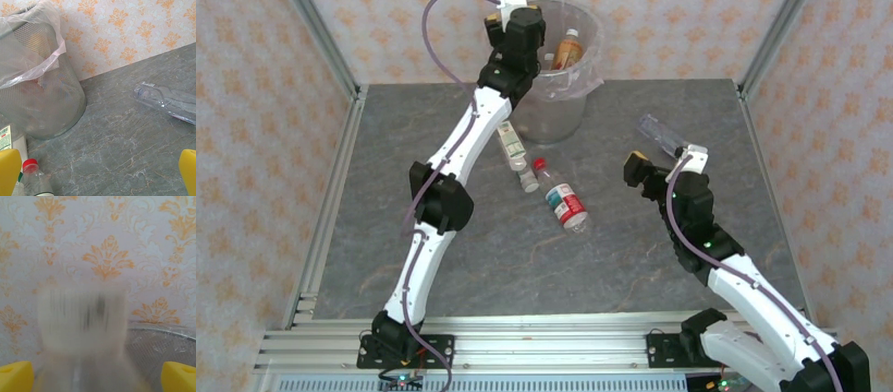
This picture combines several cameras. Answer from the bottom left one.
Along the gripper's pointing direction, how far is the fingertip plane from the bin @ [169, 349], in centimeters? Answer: 10.5 cm.
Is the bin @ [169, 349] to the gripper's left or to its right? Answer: Right.
